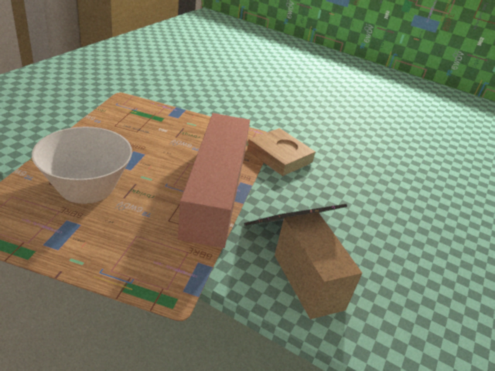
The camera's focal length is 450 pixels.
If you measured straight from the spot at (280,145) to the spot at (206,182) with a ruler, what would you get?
Approximately 228 mm.
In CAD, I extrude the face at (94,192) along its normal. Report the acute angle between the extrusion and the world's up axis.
Approximately 66°.
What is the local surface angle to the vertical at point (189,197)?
Approximately 90°.
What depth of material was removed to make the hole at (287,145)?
Approximately 5 mm.
